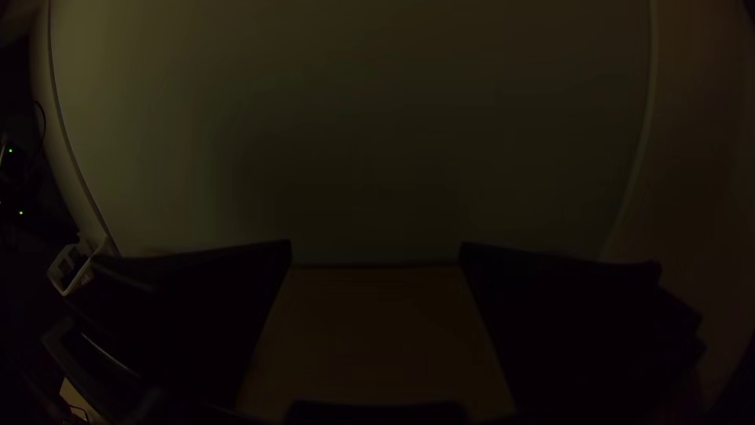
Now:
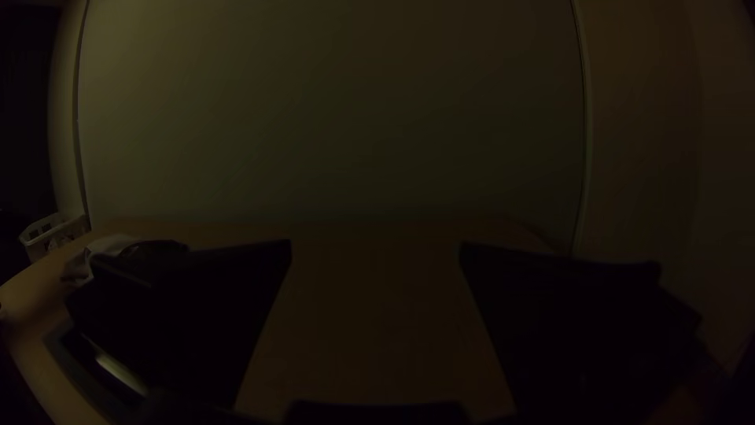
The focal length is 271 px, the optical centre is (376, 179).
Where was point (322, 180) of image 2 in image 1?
[357, 229]
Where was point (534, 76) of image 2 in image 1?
[598, 111]
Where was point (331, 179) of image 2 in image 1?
[367, 228]
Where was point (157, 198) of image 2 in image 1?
[181, 237]
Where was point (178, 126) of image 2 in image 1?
[182, 174]
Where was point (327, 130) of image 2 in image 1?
[359, 182]
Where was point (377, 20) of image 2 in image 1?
[414, 39]
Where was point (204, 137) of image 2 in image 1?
[216, 187]
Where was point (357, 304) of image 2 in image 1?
[408, 397]
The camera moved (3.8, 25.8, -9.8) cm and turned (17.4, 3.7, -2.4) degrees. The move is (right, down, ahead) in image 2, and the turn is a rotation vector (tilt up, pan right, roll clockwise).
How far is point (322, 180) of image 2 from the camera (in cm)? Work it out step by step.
Same point in image 1: (357, 229)
Lens distortion: small
Without the rotation = (357, 229) rotated by (-17.4, -3.7, 2.4) degrees = (332, 322)
Disparity in y = 322 - 180 = 142 px
Pixels from centre = 322 - 179 = 143 px
Depth = (focal length · move down - pixels from centre · move ahead) / disparity = (271 · 25.8 - 143 · (-9.8)) / 142 = (6991.8 - (-1401.4)) / 142 = 8393.2 / 142 = 59.1 cm
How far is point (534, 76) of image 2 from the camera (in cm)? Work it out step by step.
Same point in image 1: (598, 111)
Lens distortion: too large to triangulate
Depth by eye ≈ 53.6 cm
